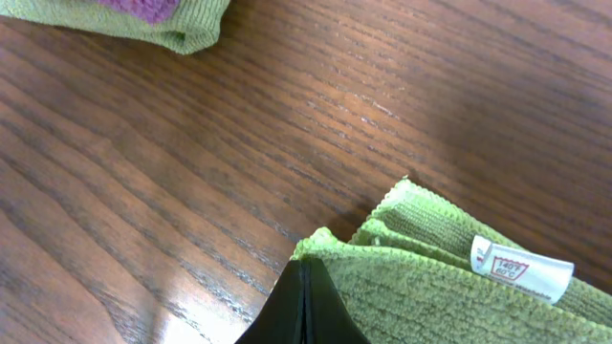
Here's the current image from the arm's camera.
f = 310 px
> What's the left-right and up-down distance between where the gripper is pointing and the green cloth near x=417, y=297 (inches)? Use signs: + is right and up.
1.5, -0.5
> Estimate how far from the lens the green cloth near x=417, y=297 is. Give it in inches.
4.1
